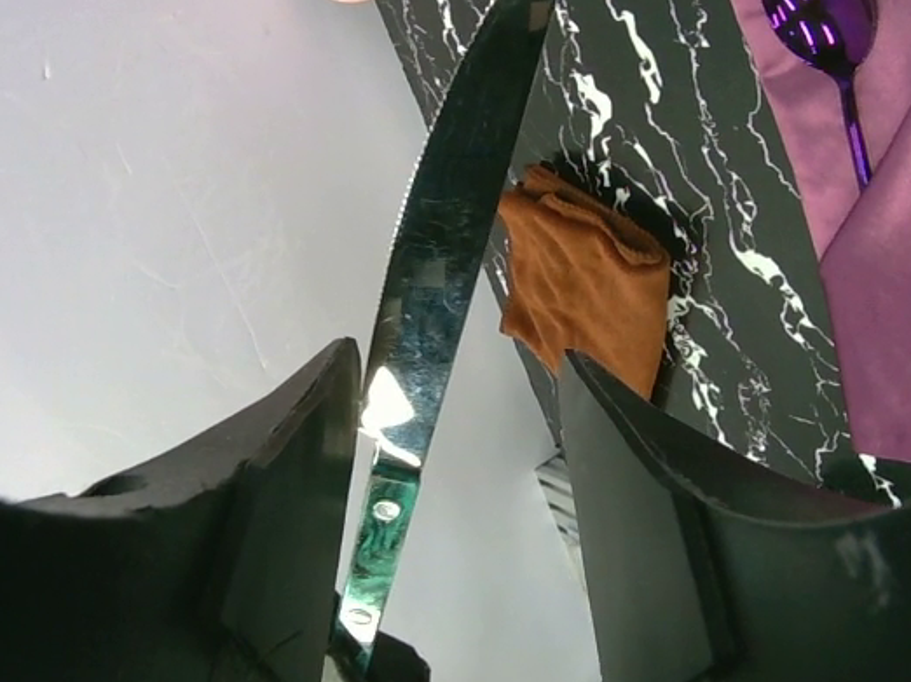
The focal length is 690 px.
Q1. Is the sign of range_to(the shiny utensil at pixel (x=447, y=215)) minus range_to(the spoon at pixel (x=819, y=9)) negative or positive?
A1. negative

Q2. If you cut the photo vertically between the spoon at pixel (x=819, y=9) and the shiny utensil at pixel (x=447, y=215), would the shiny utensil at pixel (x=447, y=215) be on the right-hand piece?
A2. no

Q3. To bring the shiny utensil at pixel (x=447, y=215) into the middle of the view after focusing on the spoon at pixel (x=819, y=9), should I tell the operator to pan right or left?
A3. left

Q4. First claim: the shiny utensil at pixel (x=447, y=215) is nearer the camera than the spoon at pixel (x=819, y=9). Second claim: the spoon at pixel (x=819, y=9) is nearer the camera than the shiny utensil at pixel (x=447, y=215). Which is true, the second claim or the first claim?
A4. the first claim

